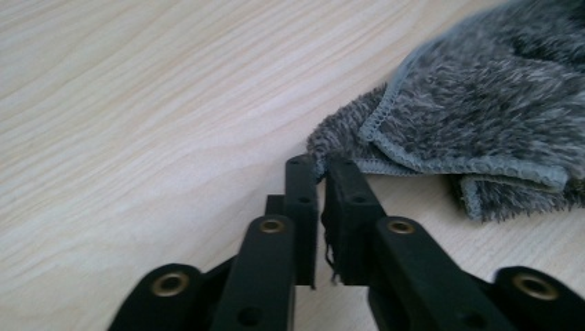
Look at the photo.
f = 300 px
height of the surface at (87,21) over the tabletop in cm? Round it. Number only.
0
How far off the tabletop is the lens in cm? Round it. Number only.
13
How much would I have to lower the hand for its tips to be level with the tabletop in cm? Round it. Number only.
2
